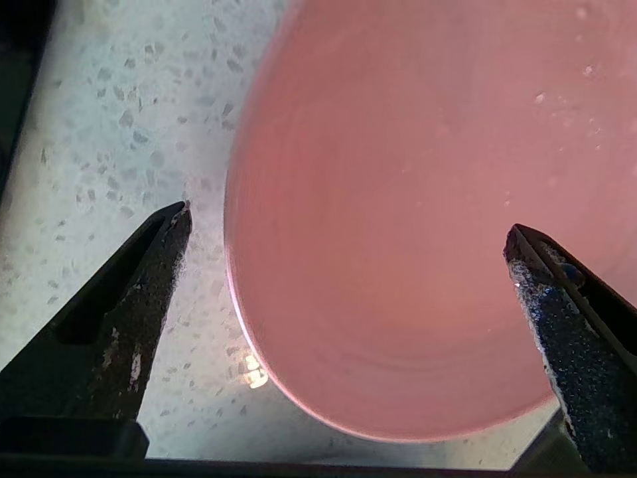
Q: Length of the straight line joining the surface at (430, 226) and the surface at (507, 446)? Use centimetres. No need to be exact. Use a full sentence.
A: The surface at (430, 226) and the surface at (507, 446) sit about 17 centimetres from each other.
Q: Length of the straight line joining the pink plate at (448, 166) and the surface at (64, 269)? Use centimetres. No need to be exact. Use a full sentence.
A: The pink plate at (448, 166) and the surface at (64, 269) sit about 14 centimetres from each other.
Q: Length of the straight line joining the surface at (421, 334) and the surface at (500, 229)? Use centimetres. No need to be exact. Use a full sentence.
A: The surface at (421, 334) and the surface at (500, 229) sit about 6 centimetres from each other.
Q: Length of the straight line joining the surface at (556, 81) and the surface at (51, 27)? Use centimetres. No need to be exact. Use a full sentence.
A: The surface at (556, 81) and the surface at (51, 27) sit about 17 centimetres from each other.
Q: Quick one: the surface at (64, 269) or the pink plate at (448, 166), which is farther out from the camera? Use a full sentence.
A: Seen from the camera, of the pink plate at (448, 166) and the surface at (64, 269) the further one is the pink plate at (448, 166).
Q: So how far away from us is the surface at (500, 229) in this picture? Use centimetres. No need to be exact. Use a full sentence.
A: The surface at (500, 229) has a depth from the camera of 18 centimetres.
